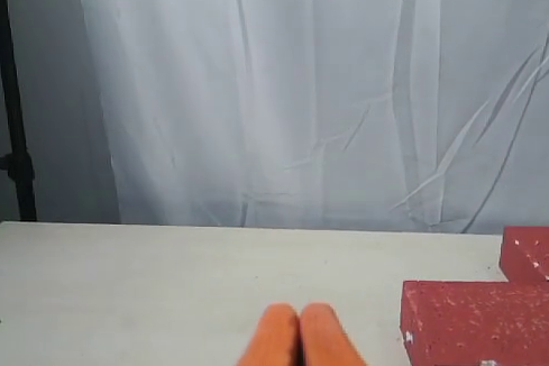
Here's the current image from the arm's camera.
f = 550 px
[INFO] range to the end brick at (519, 344) from gripper tips: 33.9cm
